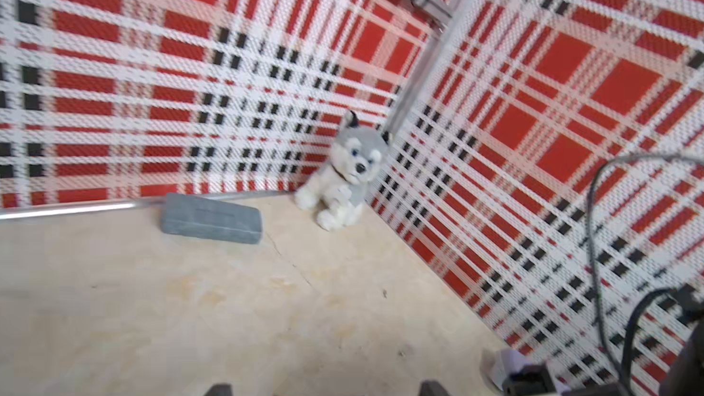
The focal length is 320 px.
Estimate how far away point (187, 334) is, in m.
0.411
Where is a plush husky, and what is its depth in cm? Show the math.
Position in the image: (336, 186)
Opposite edges: (317, 222), (374, 129)
Size in pixels = sqrt((374 - 317)**2 + (222 - 129)**2) = 109 px
Physical size ~ 21.9 cm
Distance from the camera = focal length * physical size / size in pixels = 320 * 21.9 / 109 = 64.3 cm
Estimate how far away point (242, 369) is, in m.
0.407
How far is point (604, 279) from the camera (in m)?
0.622
